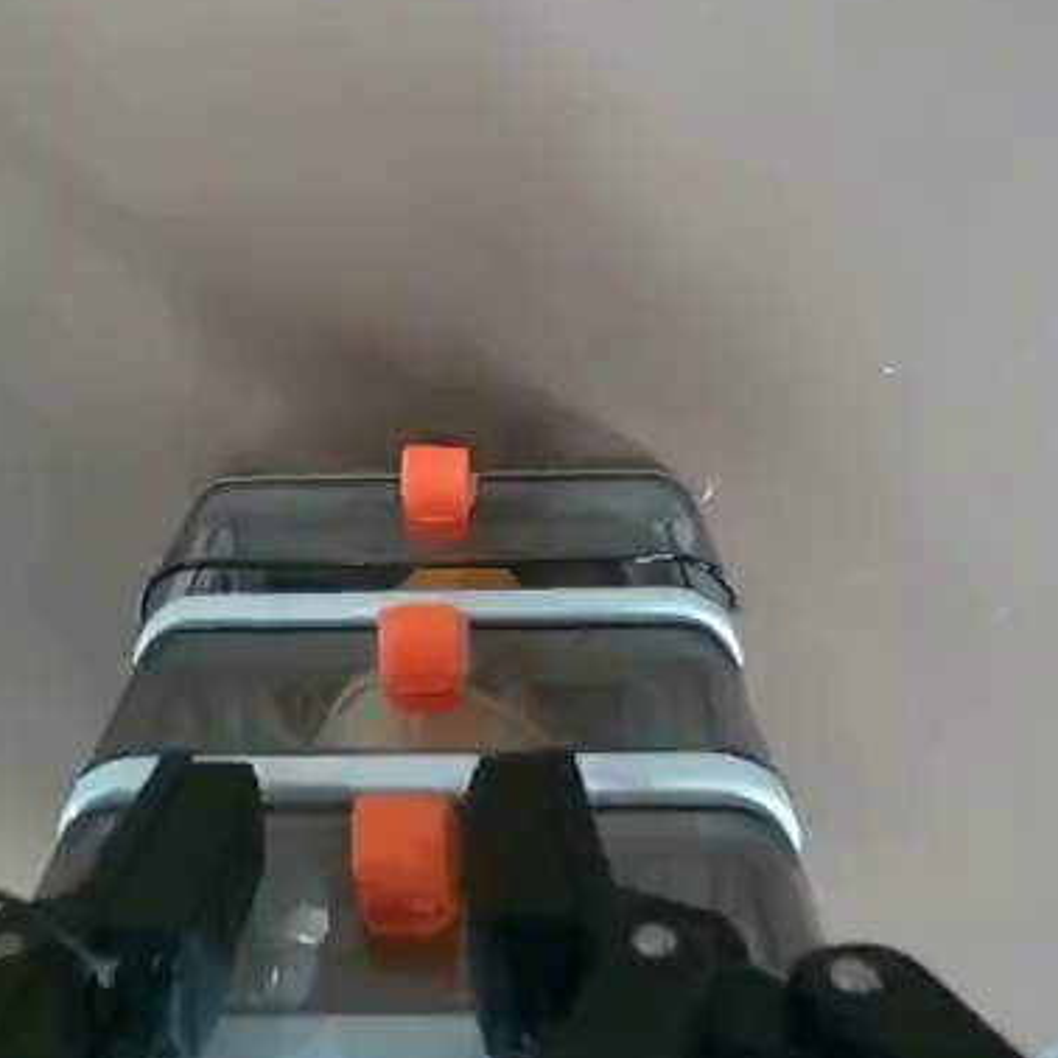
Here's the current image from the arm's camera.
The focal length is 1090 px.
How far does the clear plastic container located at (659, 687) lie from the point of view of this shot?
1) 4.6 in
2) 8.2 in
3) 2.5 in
2
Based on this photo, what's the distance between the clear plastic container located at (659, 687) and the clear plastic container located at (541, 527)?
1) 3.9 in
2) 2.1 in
2
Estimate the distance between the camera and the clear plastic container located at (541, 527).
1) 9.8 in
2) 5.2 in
1
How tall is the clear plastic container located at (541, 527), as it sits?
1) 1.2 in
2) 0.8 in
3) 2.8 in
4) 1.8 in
4
